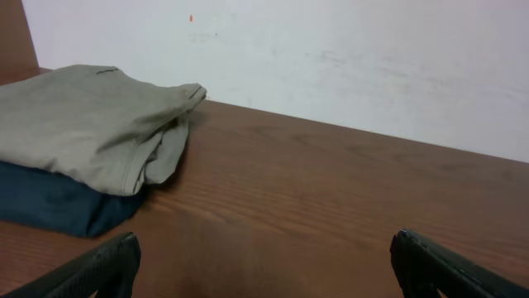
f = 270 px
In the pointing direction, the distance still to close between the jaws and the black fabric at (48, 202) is 142 millimeters.
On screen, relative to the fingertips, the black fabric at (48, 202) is higher.
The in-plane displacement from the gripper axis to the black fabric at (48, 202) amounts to 217 millimeters left and 91 millimeters down.
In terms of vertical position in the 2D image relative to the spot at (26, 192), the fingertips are further down.
